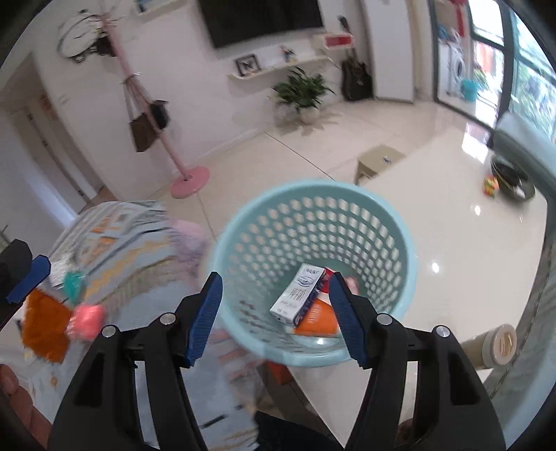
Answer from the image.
Query: left or right: which way does the milk carton at pixel (300,297) go to reach the blue basket at pixel (402,288)?
Result: Right.
Query: In this gripper camera view, is the milk carton at pixel (300,297) narrow enough to fit between fingers that open to 7.9 centimetres?
Result: Yes.
Query: Tell me: is the milk carton at pixel (300,297) closer to or farther from the camera than the blue basket at pixel (402,288)?
Result: Farther.
